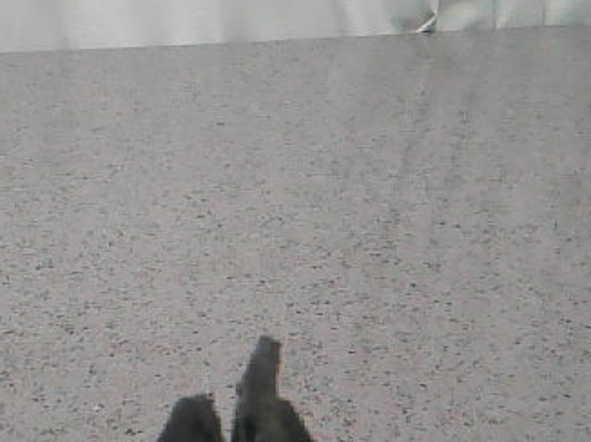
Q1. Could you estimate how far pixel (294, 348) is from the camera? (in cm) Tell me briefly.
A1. In camera coordinates, pixel (294, 348) has a depth of 42.2cm.

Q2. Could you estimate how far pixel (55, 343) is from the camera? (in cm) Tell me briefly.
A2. In camera coordinates, pixel (55, 343) has a depth of 42.0cm.

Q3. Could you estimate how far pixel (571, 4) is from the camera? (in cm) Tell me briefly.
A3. In camera coordinates, pixel (571, 4) has a depth of 87.9cm.

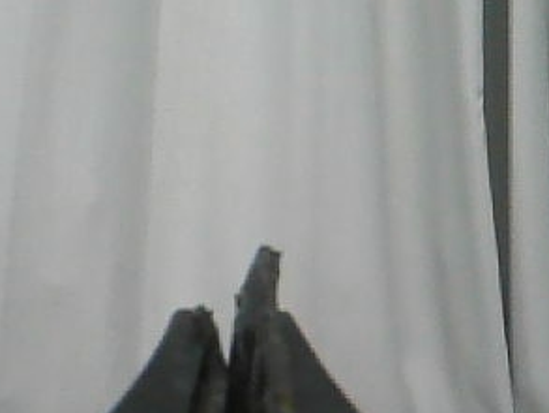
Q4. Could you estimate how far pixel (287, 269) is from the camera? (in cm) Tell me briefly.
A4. In camera coordinates, pixel (287, 269) has a depth of 83.9cm.

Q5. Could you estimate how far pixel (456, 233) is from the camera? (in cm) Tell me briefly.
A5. In camera coordinates, pixel (456, 233) has a depth of 84.0cm.

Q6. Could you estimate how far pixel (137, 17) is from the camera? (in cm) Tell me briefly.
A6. In camera coordinates, pixel (137, 17) has a depth of 81.5cm.

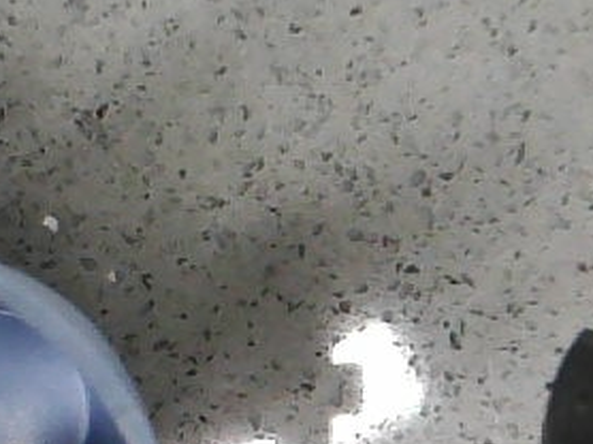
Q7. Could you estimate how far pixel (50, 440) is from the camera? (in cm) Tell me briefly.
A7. In camera coordinates, pixel (50, 440) has a depth of 21.6cm.

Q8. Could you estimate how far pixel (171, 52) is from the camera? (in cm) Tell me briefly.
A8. In camera coordinates, pixel (171, 52) has a depth of 22.2cm.

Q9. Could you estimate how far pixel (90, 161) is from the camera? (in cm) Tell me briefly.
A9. In camera coordinates, pixel (90, 161) has a depth of 21.9cm.

